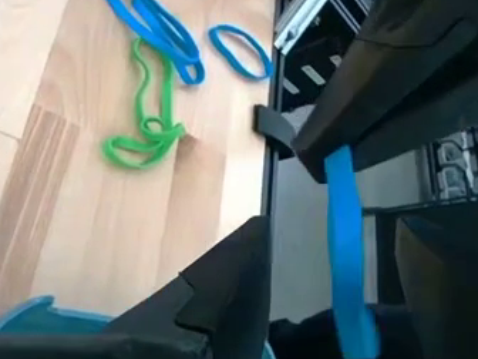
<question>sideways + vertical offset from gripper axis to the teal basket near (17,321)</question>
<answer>left by 10.0 centimeters, then down by 4.7 centimeters</answer>
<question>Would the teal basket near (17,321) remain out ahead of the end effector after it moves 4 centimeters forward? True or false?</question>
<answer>false</answer>
